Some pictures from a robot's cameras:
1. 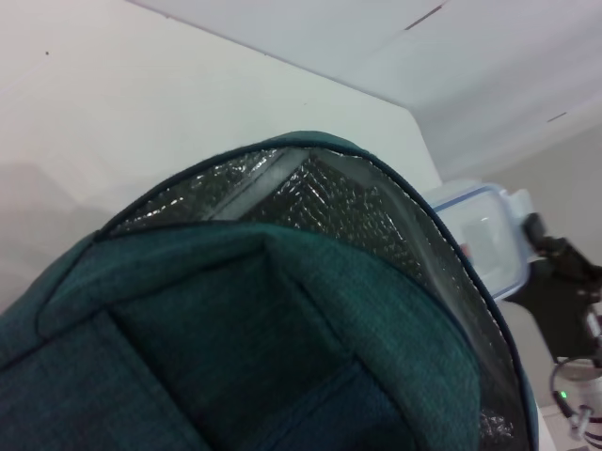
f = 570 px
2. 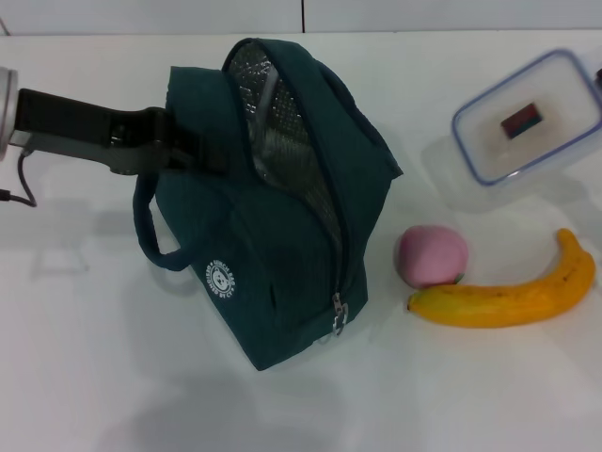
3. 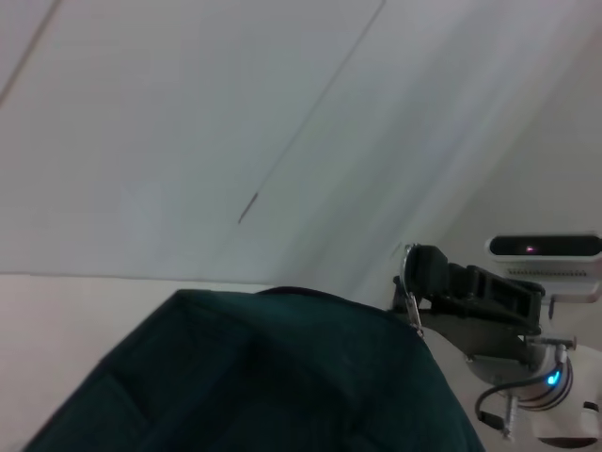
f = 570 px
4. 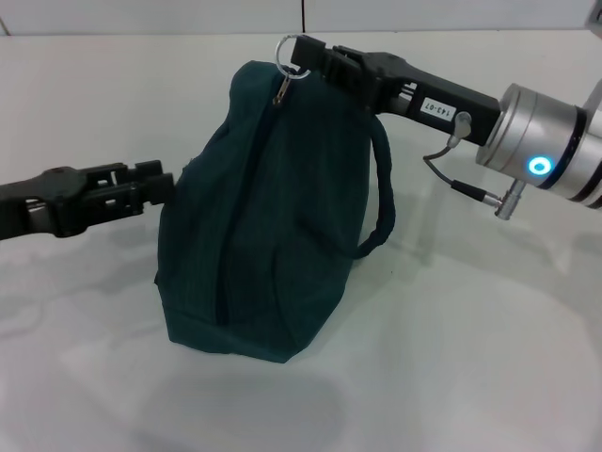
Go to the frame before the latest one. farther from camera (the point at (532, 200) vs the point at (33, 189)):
point at (532, 200)
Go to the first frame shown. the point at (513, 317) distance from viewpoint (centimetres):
158.1
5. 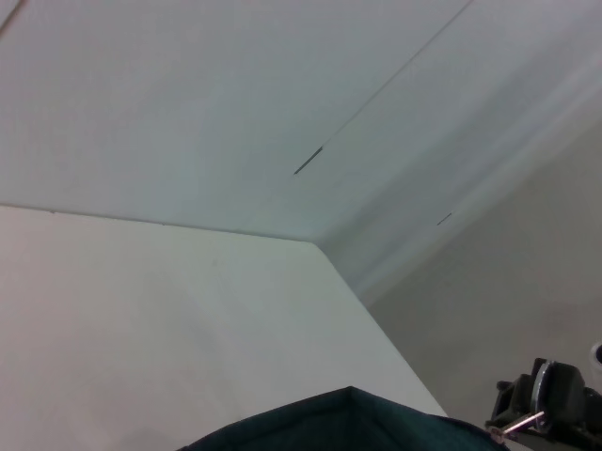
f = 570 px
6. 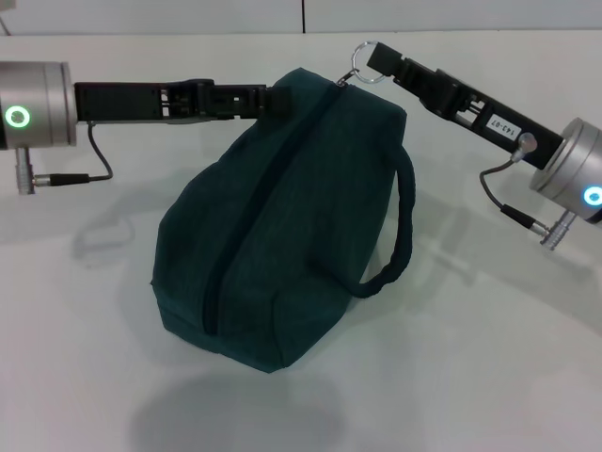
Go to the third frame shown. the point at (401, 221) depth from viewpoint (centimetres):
128.5
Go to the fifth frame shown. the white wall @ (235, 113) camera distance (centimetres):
46.8
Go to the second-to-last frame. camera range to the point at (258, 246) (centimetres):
70.1
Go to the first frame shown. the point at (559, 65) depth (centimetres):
88.7
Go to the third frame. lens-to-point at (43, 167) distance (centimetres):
46.4
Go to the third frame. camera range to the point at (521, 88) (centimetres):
134.4
